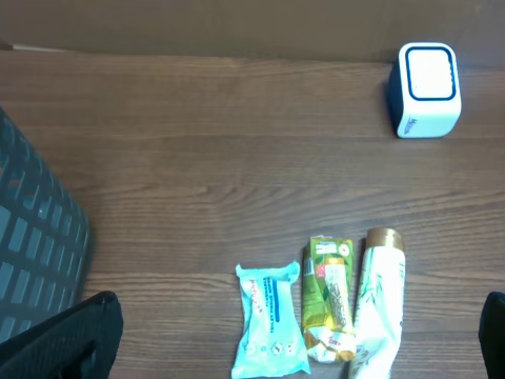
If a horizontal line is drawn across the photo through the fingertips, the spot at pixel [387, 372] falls below it.
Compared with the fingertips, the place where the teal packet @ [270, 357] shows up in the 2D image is lower.
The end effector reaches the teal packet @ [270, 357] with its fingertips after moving 2.6 cm left, 25.0 cm down and 17.9 cm forward.
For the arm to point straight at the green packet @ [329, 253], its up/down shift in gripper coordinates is 16.9 cm down.
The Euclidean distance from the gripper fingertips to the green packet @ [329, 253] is 30.9 cm.
